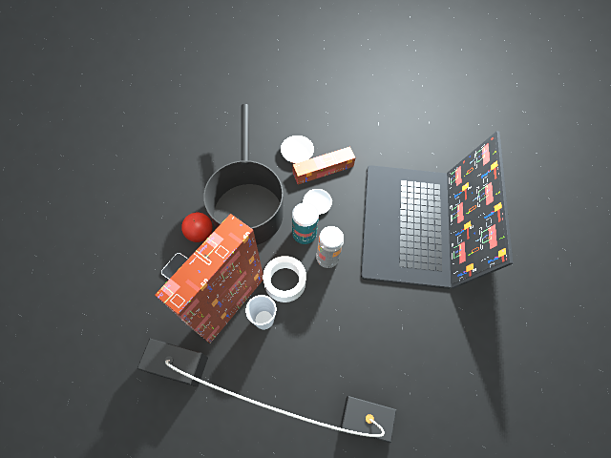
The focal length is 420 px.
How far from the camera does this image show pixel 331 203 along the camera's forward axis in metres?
1.176

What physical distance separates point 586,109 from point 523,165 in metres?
0.331

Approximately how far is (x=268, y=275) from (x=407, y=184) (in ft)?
1.574

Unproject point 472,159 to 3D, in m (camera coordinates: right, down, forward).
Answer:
(0.441, -0.183, 1.120)

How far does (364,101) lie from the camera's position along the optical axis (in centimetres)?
135.0

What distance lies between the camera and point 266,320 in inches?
41.35

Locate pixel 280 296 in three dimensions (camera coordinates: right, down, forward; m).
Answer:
(-0.062, 0.164, 1.031)

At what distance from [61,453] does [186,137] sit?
861 millimetres

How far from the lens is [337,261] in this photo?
1099 millimetres

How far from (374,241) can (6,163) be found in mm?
1080

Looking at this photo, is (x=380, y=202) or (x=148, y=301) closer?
(x=148, y=301)

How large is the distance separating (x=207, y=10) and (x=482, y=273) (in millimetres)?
1276

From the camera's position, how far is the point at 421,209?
117.8 centimetres

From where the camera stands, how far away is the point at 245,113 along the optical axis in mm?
1146

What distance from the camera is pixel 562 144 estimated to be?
1297mm

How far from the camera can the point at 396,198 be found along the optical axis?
3.910 ft

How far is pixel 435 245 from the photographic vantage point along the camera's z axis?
1.133m

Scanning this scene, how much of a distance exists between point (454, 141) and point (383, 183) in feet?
0.927

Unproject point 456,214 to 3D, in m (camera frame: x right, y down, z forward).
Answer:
(0.405, -0.040, 1.134)

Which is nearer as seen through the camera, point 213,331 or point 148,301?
point 213,331

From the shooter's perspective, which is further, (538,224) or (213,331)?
(538,224)
